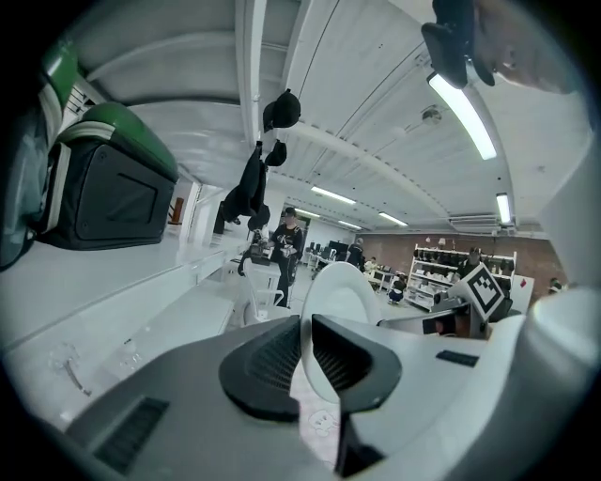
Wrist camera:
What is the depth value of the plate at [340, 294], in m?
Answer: 0.144 metres
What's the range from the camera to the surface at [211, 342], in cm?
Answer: 6.1 centimetres
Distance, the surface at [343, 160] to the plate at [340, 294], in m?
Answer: 3.047 metres
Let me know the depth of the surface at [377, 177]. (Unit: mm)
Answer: 2676 millimetres
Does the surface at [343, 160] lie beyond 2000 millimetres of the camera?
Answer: yes
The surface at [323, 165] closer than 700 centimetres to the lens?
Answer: yes
